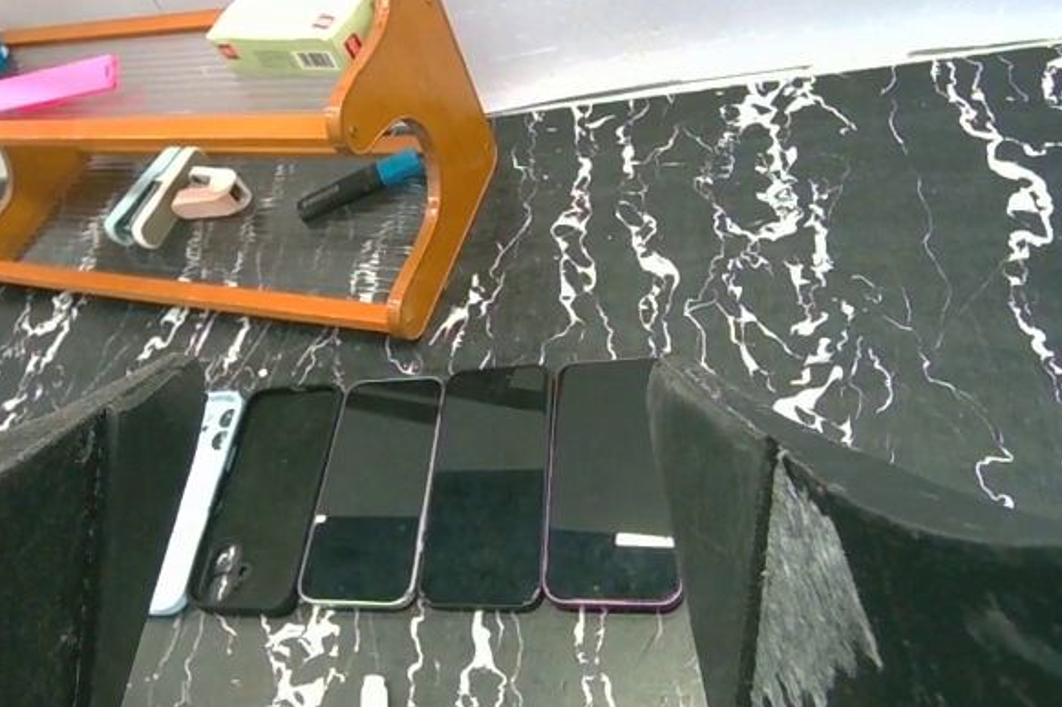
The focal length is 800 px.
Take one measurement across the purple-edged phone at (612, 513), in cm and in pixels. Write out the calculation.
Actual size ≈ 14.3 cm
Edges: (612, 362), (612, 607)
Size in the image = 607 − 362 = 245 px
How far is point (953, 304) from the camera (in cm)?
44.4
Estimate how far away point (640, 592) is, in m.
0.397
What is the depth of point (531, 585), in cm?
41.6
